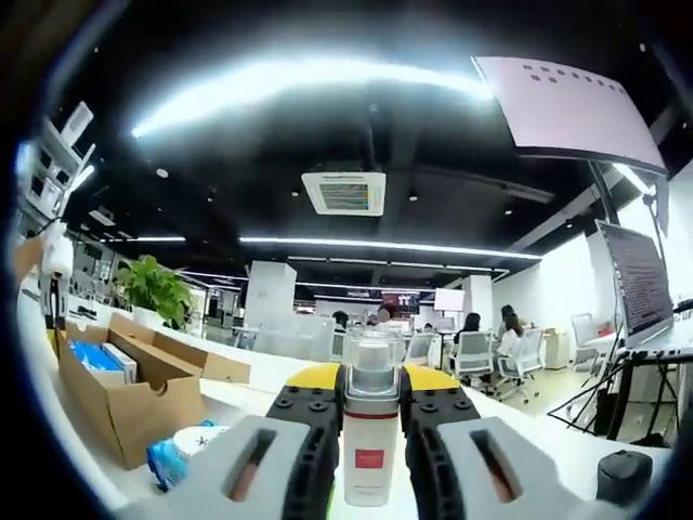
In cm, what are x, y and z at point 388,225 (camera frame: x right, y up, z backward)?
(37.1, 61.6, -364.3)

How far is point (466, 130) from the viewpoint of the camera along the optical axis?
1851 mm

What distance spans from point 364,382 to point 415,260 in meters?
4.662

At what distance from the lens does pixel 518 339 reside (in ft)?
7.174

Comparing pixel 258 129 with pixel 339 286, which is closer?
pixel 258 129

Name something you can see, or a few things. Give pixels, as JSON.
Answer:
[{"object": "clear-capped white bottle", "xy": [370, 432]}]

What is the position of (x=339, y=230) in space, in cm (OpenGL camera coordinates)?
(-43.0, 56.7, -378.6)

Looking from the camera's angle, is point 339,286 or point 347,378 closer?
point 347,378

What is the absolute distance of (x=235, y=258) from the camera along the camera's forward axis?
4.803 m

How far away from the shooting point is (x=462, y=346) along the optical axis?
236.8 cm

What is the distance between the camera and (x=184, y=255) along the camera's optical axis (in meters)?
4.257

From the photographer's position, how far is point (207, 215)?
3.266 meters

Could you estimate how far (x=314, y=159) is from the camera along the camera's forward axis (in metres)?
2.347

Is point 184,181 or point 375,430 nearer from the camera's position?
point 375,430

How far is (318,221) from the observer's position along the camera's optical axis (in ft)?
11.718

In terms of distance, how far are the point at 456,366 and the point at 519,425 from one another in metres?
2.429

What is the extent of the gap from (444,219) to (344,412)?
3590 millimetres

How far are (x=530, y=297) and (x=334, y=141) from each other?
490.7 cm
